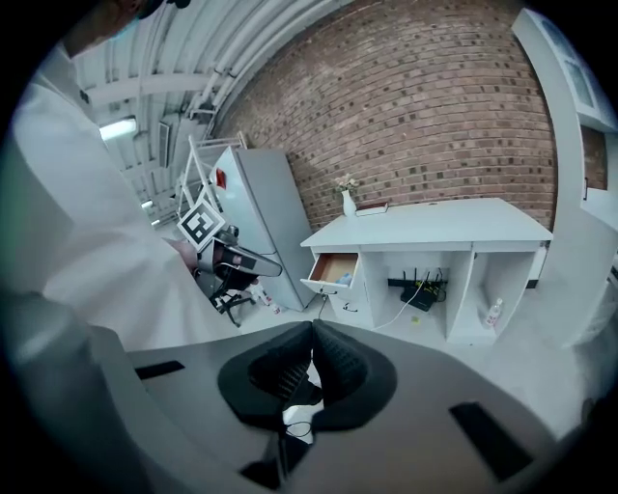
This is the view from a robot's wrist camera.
How much farther than the spot at x=390, y=224 is the spot at x=177, y=197 from the camera? Answer in a sentence.
Answer: The spot at x=177, y=197 is 185.4 centimeters farther back.
Let me know the depth of the spot at x=179, y=194. Tell me briefly.
Answer: 242.7 centimeters from the camera.
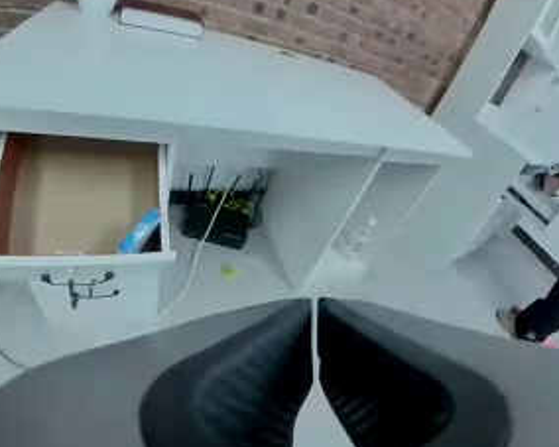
Let me know the depth of the spot at x=437, y=160. Tell me briefly.
Answer: 90.8 centimeters from the camera.
